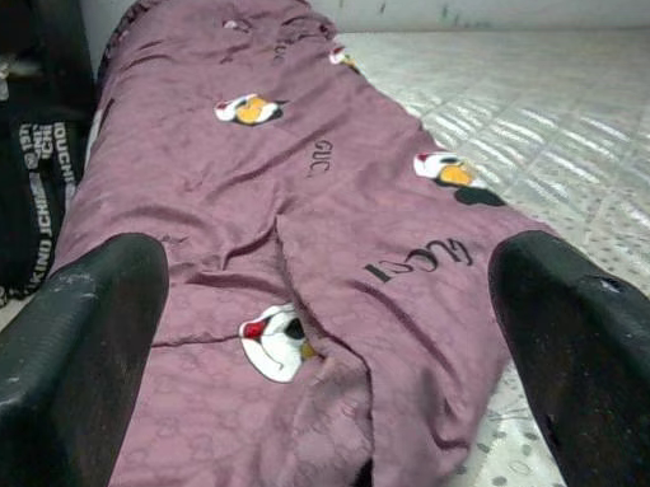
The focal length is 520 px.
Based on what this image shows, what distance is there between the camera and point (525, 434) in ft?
1.034

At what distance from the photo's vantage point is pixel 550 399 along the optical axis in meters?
0.084

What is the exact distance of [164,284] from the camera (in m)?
0.105

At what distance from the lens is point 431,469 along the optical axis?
0.801 ft

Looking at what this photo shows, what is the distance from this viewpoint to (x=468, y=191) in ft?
1.806

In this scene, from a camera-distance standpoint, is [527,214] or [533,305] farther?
[527,214]

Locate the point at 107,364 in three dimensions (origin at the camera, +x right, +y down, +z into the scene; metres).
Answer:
(-0.031, 0.017, 0.072)

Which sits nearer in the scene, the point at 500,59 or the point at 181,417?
the point at 181,417

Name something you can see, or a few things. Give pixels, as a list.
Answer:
- blanket (308,218)

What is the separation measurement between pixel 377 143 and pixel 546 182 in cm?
20.5

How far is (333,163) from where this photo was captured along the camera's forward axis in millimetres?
596

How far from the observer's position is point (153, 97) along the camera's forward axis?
0.786m

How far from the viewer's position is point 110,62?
1.129 meters

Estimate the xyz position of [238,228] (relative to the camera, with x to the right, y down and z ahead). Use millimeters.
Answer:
(-79, -14, 471)

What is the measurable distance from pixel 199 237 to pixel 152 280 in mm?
368

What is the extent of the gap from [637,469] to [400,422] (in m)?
0.175

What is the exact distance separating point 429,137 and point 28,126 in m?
0.773

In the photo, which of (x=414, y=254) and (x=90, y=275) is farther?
(x=414, y=254)
